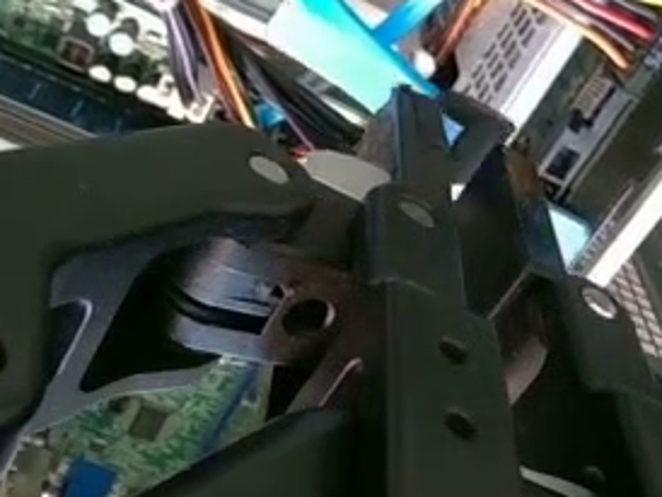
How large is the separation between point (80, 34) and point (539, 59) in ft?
0.624

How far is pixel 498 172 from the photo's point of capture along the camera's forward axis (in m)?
0.149

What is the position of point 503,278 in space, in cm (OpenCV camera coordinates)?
(2.4, 0.4, 13.0)

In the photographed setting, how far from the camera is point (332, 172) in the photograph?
0.418ft

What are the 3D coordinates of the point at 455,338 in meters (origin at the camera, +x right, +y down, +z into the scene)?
(0.012, 0.009, 0.094)

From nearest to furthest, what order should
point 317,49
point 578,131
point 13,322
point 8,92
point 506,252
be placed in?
point 13,322 < point 506,252 < point 317,49 < point 578,131 < point 8,92

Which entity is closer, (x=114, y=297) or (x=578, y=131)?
(x=114, y=297)

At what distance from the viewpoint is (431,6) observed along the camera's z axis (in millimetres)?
292

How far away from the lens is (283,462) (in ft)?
0.263

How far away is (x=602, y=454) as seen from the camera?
0.095 metres

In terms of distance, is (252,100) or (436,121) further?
(252,100)

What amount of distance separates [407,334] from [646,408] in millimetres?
27

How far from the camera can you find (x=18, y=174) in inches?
3.57

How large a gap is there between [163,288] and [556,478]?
0.048 meters

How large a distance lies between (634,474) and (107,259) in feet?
0.174

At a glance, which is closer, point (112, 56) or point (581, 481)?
point (581, 481)

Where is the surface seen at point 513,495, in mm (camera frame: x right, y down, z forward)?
(15, 20, 77)

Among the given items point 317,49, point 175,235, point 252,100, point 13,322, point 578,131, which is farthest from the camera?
point 252,100

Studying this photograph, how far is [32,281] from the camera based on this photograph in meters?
0.080

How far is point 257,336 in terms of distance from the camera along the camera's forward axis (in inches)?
4.41

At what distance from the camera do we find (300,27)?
6.17 inches

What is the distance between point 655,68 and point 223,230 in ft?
0.409
